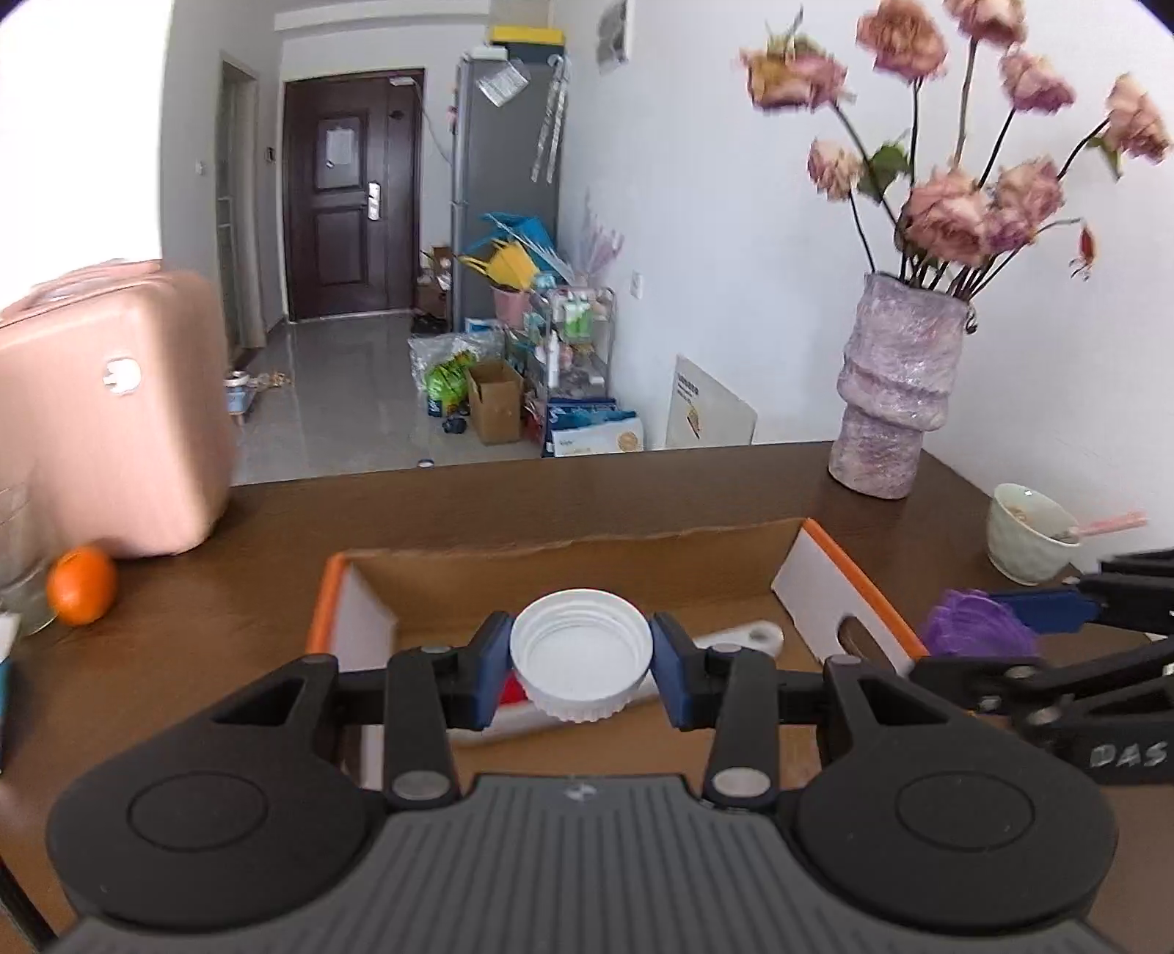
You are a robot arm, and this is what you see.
Q1. Say the depth of the vase. (in millimeters) Reply in plain English.
A1. From the lens, the vase is about 472 millimeters away.

Q2. What distance is the suitcase from the camera at? (in millimeters) Reply in plain English.
A2. In camera coordinates, the suitcase has a depth of 324 millimeters.

Q3. Can you tell whether the cardboard box at pixel (495,385) is broader than 100 millimeters?
A3. Yep

Q4. So how far is the vase at pixel (902,352) from the cardboard box at pixel (495,385)? (in millimeters) Reply in plain English.
A4. In the real scene, the vase at pixel (902,352) and the cardboard box at pixel (495,385) are separated by 1836 millimeters, point to point.

